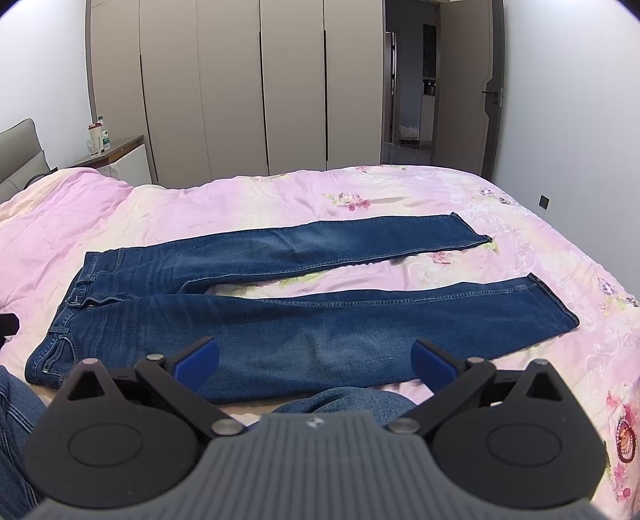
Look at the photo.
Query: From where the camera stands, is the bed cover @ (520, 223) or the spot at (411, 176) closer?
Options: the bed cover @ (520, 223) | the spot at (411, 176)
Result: the bed cover @ (520, 223)
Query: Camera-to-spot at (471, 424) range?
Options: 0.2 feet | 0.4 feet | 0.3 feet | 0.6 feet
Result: 0.2 feet
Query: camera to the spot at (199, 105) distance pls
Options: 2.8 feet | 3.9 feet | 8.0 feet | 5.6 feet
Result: 5.6 feet
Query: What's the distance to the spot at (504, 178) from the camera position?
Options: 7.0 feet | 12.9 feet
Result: 7.0 feet
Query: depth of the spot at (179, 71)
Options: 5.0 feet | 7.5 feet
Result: 5.0 feet
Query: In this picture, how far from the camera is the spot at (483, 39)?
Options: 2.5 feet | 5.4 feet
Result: 5.4 feet
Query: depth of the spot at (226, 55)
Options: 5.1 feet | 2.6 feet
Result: 5.1 feet
